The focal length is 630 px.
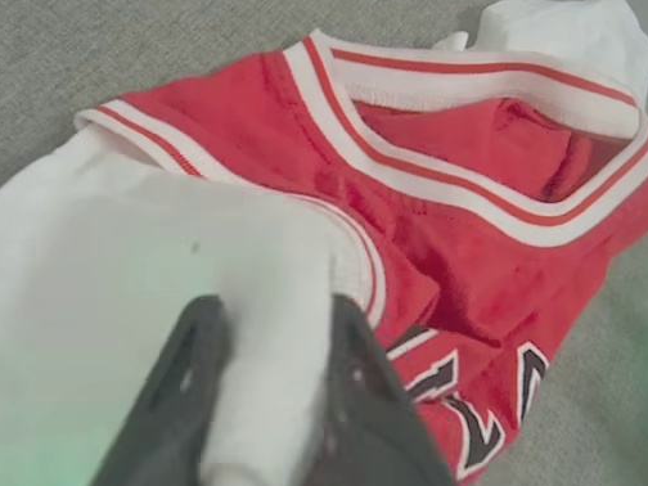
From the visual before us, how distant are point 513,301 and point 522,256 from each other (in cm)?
1.7

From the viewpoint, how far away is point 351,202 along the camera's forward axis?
0.734ft

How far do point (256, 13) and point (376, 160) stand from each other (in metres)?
0.07

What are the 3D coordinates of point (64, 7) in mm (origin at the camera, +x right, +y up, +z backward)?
(-87, 80, -204)

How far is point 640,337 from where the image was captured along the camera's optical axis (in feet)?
1.00

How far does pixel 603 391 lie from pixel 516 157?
0.11 m

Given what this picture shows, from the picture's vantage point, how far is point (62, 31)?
200 millimetres

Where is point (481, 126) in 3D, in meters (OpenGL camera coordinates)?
(0.063, 0.047, -0.258)

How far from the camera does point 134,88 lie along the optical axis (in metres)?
0.20

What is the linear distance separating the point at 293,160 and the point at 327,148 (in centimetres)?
1.4

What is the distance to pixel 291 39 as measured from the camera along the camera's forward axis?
0.24 meters

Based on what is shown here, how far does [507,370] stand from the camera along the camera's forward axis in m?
0.23

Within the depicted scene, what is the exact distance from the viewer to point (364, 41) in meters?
0.26

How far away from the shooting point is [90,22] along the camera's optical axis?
20.6cm

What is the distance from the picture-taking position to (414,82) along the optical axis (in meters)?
0.25

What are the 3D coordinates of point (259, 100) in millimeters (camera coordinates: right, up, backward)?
(-23, 51, -223)
